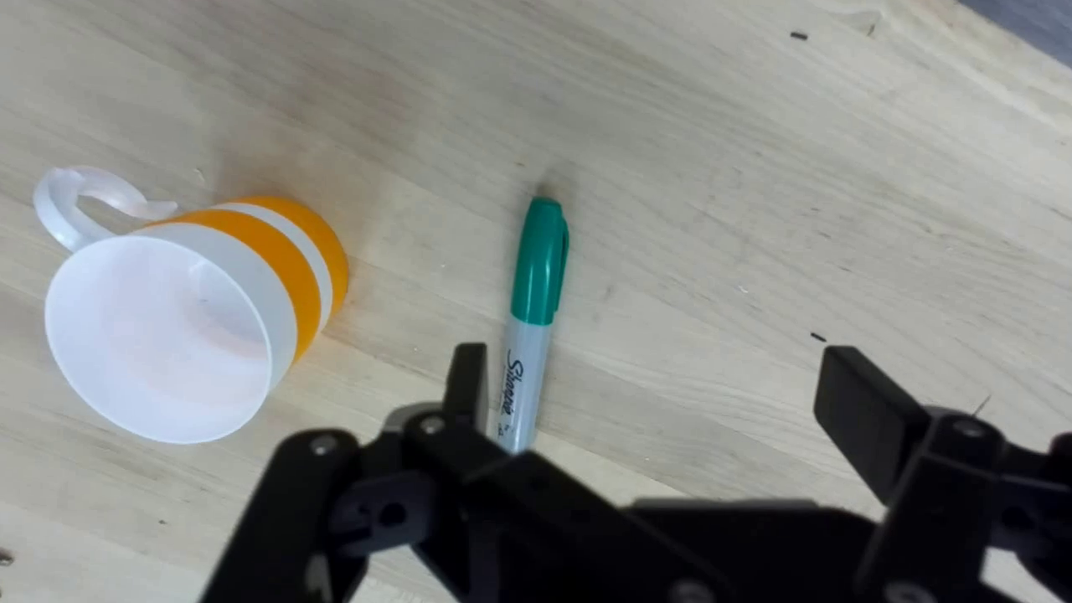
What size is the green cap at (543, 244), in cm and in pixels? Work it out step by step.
Real span ≈ 5.3 cm
Opposite edges: (530, 324), (552, 199)
Apparent span = sqrt((552 - 530)^2 + (324 - 199)^2) = 127 px
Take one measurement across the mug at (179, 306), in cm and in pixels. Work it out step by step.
Real span ≈ 8.0 cm
Opposite edges: (158, 441), (195, 211)
Apparent span = sqrt((195 - 158)^2 + (441 - 211)^2) = 233 px
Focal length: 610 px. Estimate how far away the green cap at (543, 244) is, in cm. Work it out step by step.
Depth = focal length * real span / apparent span = 610 * 5.3 / 127 = 25.5 cm
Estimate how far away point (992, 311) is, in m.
0.267
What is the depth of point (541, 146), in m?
0.251
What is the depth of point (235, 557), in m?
0.082
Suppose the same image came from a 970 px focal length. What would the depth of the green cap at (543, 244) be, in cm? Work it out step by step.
Depth = focal length * real span / apparent span = 970 * 5.3 / 127 = 40.5 cm
